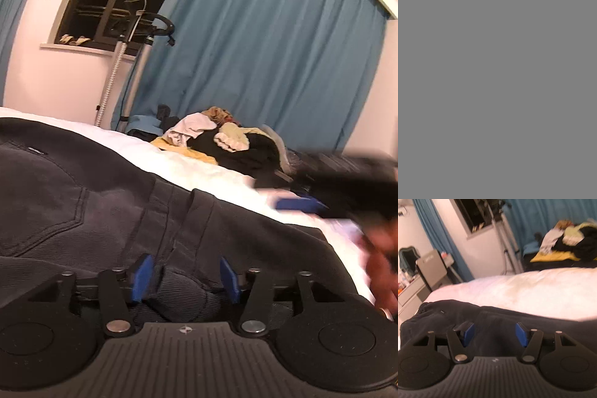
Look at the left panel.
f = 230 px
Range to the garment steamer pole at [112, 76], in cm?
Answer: 93.5 centimeters or so.
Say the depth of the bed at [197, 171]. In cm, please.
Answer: Looks like 42.3 centimeters.
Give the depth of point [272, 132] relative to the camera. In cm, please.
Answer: Depth: 122.8 centimeters.
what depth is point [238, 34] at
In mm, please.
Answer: Estimated at 1149 millimeters.
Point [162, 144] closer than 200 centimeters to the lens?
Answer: Yes.
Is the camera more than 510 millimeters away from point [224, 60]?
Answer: Yes.
